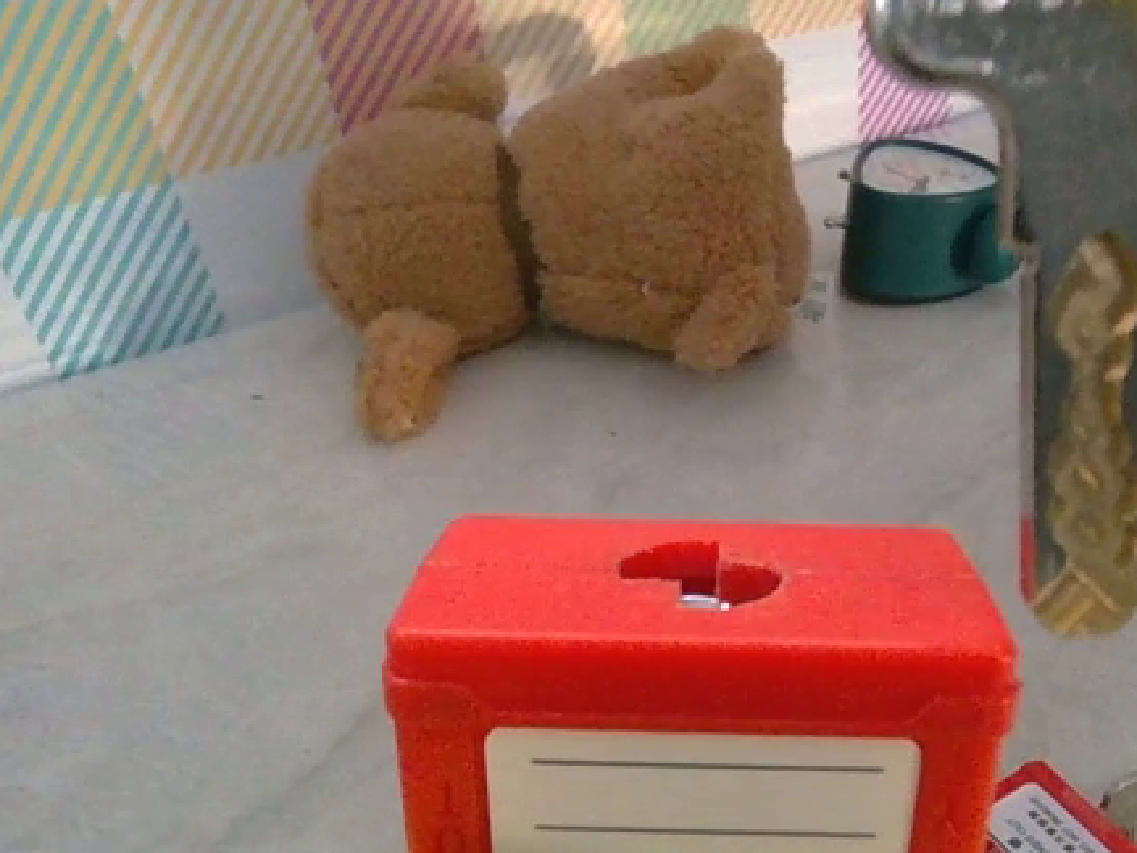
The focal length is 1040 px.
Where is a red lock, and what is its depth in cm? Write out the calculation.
Location: (701, 749)
Endpoints: (410, 837), (981, 852)
Apparent span = √((981 − 410)² + (852 − 837)²) = 571 px
Real span ≈ 3.6 cm
Depth = focal length × real span ÷ apparent span = 1040 × 3.6 ÷ 571 = 6.6 cm
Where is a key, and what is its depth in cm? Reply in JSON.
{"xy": [1085, 46], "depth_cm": 5.5}
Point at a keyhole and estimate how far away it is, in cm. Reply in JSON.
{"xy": [717, 572], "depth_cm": 7.2}
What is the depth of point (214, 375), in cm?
51.1
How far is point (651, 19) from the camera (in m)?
0.601
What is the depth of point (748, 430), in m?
0.438
